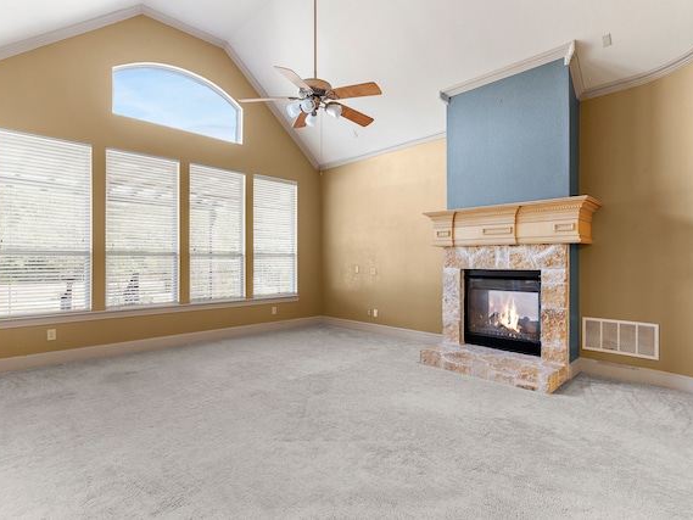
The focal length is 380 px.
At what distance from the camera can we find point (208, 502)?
196 centimetres

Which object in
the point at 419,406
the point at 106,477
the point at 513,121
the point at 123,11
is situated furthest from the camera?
the point at 123,11

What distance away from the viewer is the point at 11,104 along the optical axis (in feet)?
14.3

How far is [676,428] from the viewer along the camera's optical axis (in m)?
2.71

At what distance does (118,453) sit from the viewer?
2.47 metres

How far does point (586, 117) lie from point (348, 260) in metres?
4.17

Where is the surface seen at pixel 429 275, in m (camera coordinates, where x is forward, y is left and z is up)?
(5.73, -1.25, -0.24)

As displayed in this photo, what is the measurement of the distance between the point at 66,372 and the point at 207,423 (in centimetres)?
241

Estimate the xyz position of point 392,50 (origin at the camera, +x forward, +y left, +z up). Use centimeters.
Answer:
(473, -58, 260)

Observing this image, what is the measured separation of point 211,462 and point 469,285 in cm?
344

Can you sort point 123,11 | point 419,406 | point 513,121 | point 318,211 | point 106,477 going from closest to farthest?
point 106,477 < point 419,406 < point 513,121 < point 123,11 < point 318,211

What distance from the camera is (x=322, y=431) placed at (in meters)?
2.73

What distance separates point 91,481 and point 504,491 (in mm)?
2248

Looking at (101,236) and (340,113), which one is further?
(101,236)

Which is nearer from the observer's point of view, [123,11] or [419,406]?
[419,406]

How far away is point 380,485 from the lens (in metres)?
2.08

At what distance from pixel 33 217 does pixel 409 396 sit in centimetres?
463

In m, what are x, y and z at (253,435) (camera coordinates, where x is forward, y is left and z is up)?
(2.70, 0.64, -1.22)

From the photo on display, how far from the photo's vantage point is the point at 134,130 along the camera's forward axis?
5.22 metres

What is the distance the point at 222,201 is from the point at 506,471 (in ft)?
17.5

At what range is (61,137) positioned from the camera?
15.3 feet

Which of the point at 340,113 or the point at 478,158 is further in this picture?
the point at 478,158

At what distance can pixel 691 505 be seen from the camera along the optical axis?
186cm
